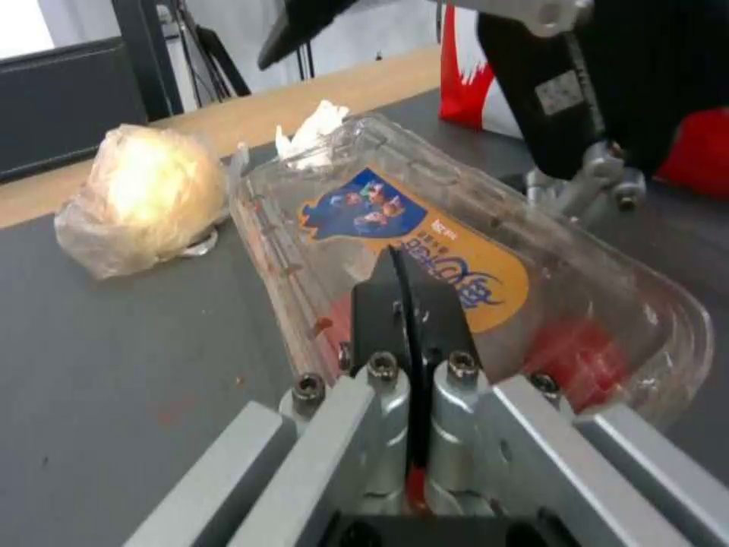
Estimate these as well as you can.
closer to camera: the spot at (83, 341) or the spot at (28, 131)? The spot at (83, 341)
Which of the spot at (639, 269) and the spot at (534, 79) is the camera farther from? The spot at (639, 269)
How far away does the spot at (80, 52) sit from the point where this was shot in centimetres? 43.2 cm
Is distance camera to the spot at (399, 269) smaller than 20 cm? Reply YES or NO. YES
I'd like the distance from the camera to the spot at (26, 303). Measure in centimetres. 22.9 cm
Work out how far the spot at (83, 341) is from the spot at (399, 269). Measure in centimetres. 17.6 cm
